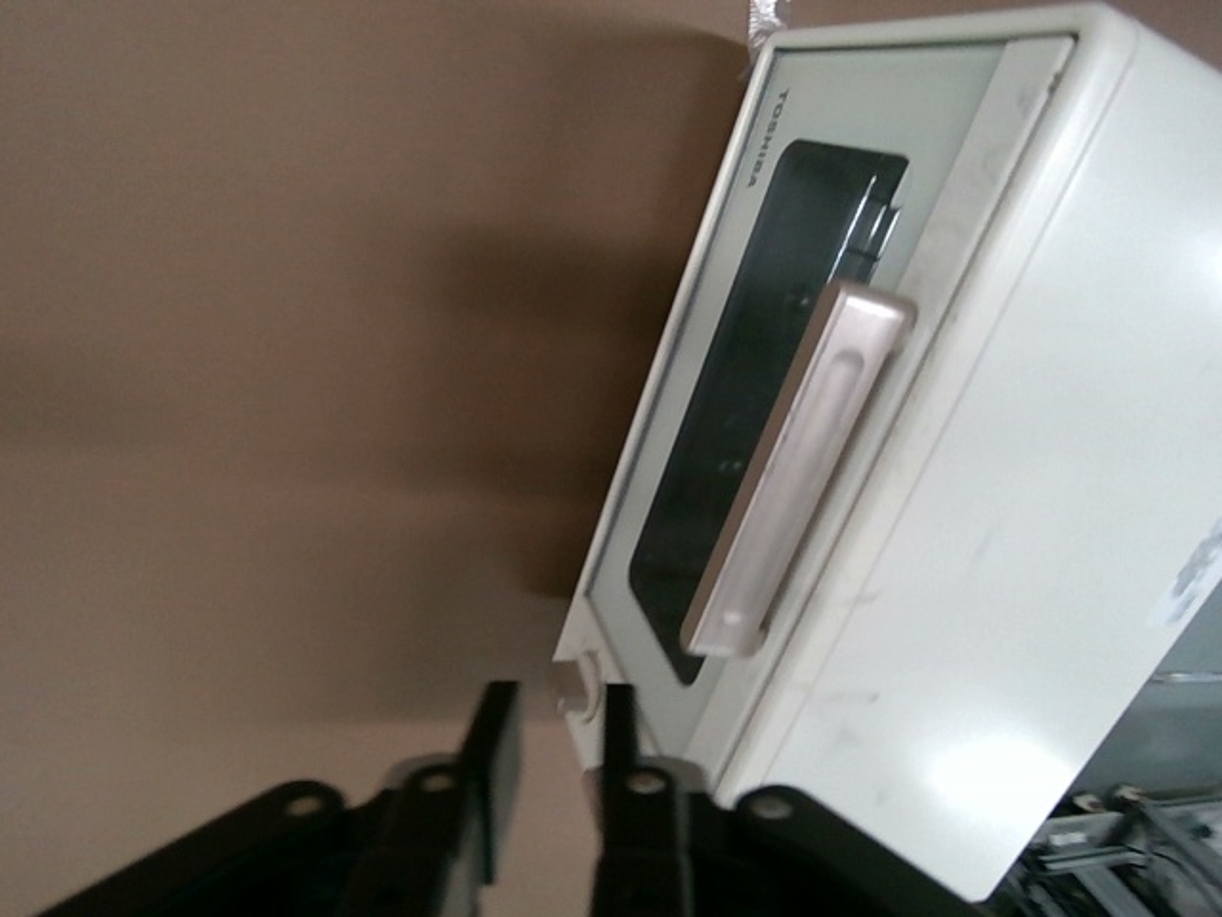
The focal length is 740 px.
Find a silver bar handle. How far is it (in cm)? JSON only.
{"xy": [842, 354], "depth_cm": 21.4}
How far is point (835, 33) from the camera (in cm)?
27.9
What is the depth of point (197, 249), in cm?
31.3
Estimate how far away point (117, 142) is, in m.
0.288
